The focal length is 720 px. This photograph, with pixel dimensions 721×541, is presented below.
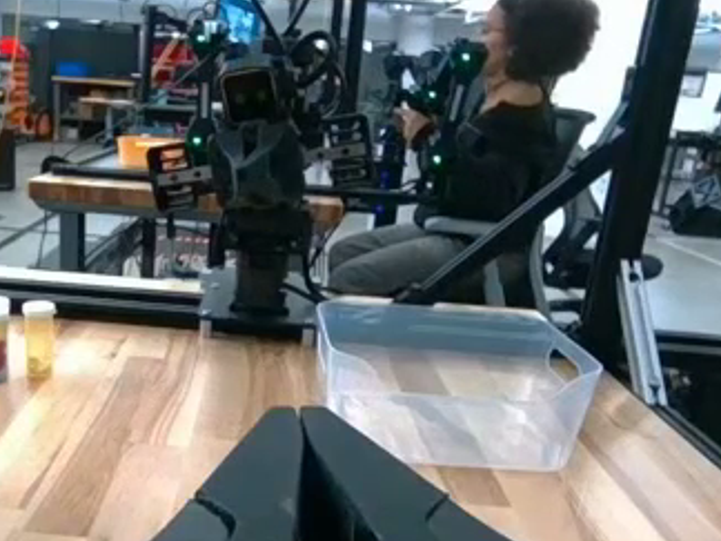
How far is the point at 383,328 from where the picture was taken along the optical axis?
25.43 inches

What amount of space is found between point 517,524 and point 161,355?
352mm

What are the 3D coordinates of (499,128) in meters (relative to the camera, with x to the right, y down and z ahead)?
(0.299, -0.314, 1.698)

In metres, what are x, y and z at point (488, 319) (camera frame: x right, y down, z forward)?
(0.107, 0.043, 0.645)

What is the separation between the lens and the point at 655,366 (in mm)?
724

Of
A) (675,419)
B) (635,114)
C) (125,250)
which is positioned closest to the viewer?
(675,419)

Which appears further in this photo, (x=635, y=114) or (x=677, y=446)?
(x=635, y=114)

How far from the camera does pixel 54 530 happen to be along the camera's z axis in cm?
37.8

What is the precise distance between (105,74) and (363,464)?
5.08m

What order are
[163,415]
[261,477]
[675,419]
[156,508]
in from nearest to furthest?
1. [261,477]
2. [156,508]
3. [163,415]
4. [675,419]

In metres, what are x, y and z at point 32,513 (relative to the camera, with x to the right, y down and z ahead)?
(-0.192, 0.142, 0.390)

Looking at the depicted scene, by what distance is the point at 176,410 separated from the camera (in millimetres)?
548

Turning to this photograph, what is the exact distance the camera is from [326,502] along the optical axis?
8.5 cm

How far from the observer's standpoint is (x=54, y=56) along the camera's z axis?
462.5 cm

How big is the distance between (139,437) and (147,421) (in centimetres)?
2.6

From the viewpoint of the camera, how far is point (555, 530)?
45.9 centimetres

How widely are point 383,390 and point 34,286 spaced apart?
1.522 ft

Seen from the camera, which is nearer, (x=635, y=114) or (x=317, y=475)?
(x=317, y=475)

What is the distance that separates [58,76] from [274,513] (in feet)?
17.00

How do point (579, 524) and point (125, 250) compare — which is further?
point (125, 250)

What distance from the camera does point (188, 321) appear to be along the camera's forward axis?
0.74m

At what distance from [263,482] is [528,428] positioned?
46.4cm

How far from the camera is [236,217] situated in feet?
2.36
